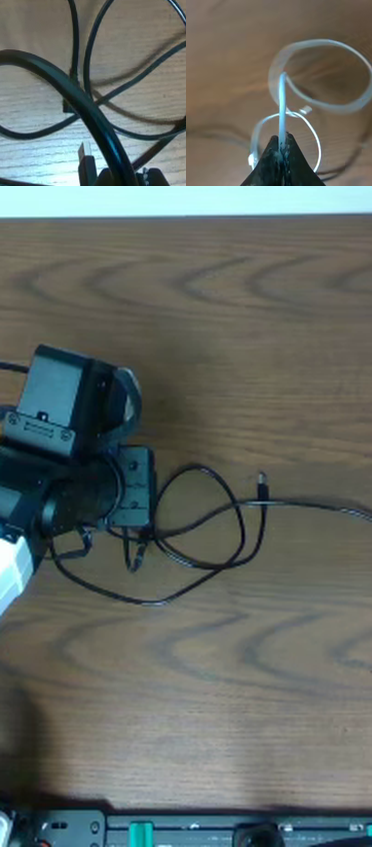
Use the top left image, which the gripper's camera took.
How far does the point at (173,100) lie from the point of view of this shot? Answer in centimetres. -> 27.3 cm
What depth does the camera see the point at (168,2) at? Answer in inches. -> 10.3 in
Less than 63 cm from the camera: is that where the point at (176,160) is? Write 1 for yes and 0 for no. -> 1
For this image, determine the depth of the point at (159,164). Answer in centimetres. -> 27.8 cm
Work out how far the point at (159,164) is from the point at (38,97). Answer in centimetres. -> 11.3 cm
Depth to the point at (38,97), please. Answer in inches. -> 10.2 in
